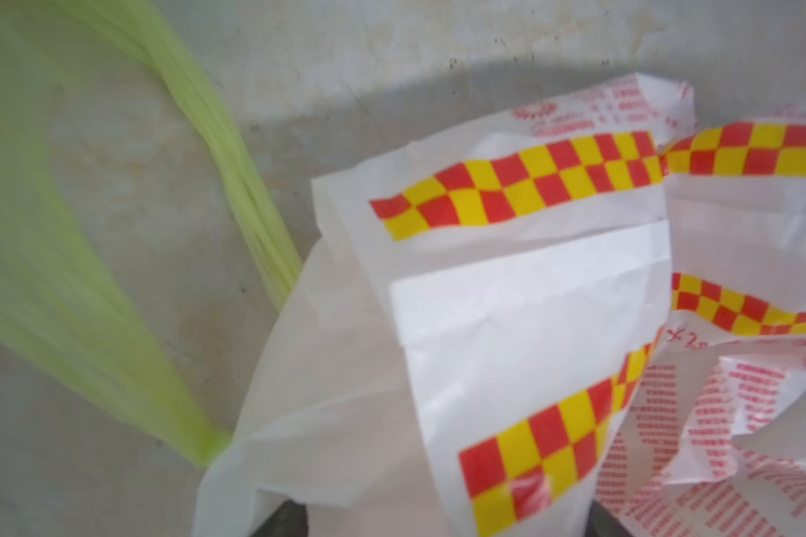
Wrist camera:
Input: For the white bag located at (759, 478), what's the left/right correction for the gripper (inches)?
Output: Right: 4.7 inches
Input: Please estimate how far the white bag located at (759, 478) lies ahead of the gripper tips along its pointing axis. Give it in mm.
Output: Roughly 25 millimeters
